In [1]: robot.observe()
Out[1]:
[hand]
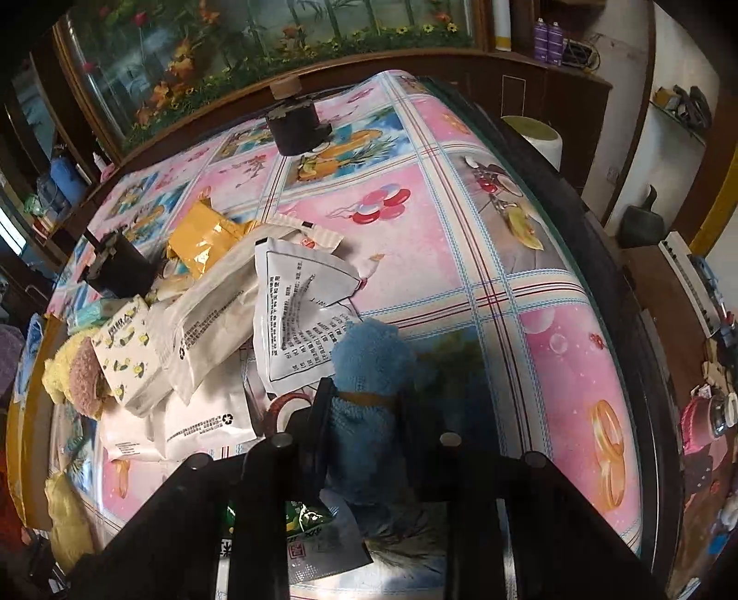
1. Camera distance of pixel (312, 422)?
Approx. 8.9 cm
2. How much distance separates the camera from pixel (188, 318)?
Approx. 12.3 cm
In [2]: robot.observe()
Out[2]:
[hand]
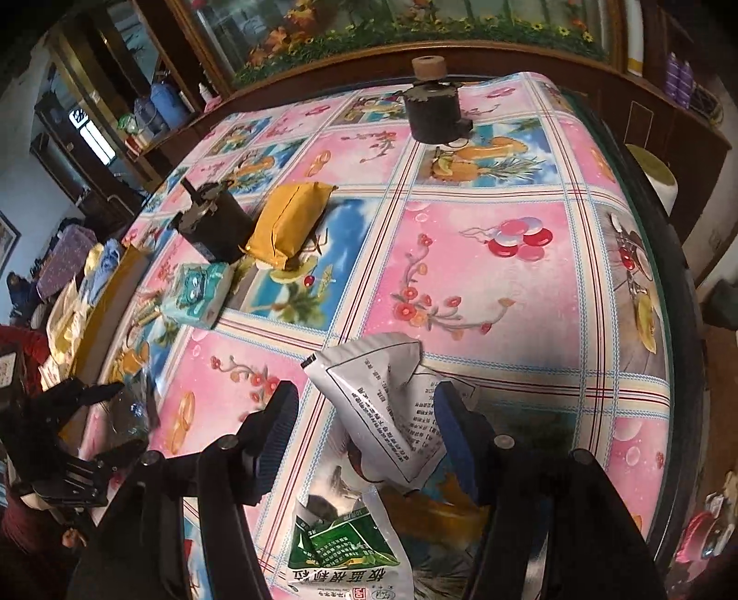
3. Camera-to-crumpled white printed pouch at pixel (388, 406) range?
Approx. 11.7 cm
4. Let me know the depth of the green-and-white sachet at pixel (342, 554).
Approx. 9.5 cm
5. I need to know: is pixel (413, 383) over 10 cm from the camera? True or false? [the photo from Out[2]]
True
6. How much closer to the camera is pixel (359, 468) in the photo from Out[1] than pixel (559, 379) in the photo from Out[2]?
2.5 cm
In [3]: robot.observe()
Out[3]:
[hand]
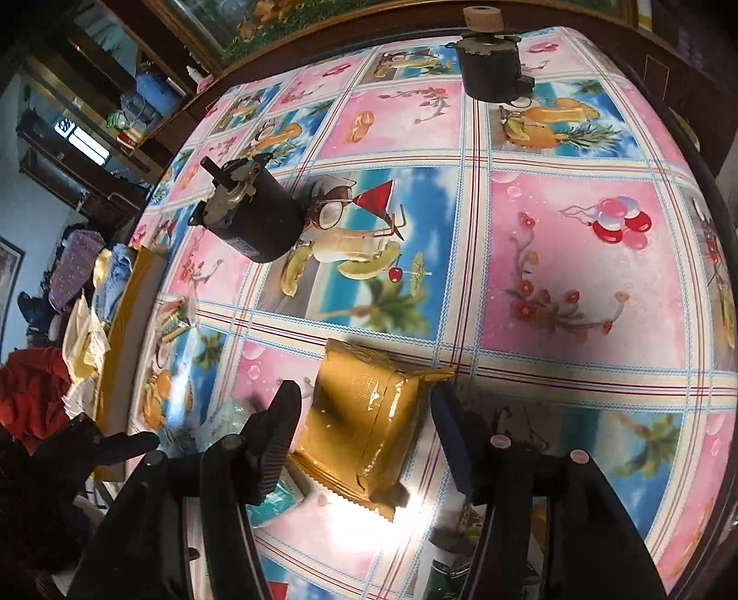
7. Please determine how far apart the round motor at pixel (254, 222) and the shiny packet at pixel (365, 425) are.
Approx. 13.7 cm
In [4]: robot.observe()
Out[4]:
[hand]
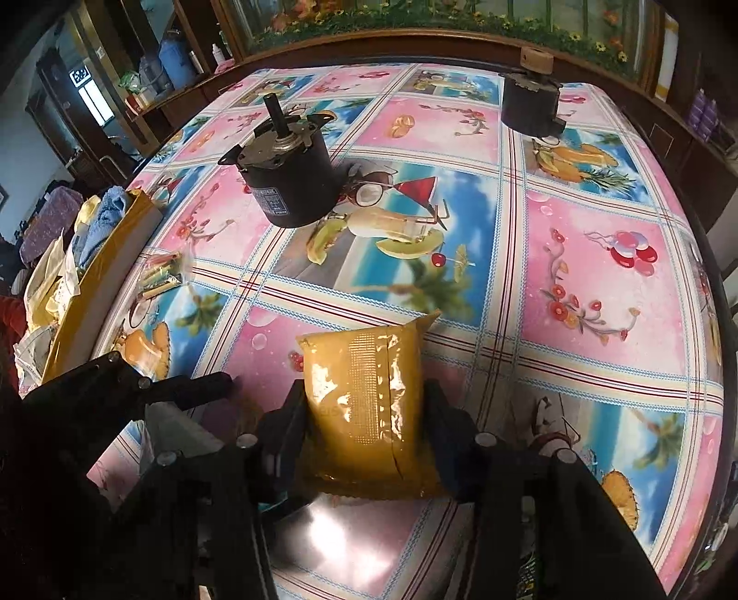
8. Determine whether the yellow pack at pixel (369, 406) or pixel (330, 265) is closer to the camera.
The yellow pack at pixel (369, 406)
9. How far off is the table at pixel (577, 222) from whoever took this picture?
Approx. 15.3 cm
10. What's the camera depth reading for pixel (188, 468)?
Approx. 6.2 cm
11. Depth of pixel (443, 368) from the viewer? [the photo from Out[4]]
Approx. 13.0 cm
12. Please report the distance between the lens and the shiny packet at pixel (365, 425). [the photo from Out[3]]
Approx. 11.1 cm
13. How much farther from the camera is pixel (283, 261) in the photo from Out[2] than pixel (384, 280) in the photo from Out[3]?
3.6 cm
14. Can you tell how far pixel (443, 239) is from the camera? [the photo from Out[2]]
Approx. 18.8 cm
